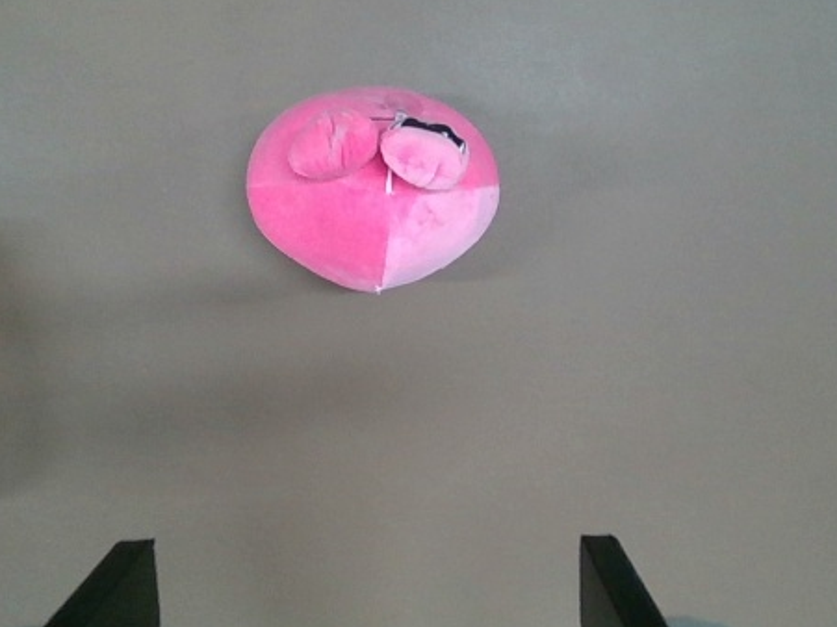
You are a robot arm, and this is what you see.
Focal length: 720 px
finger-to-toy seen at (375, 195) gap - 32 cm
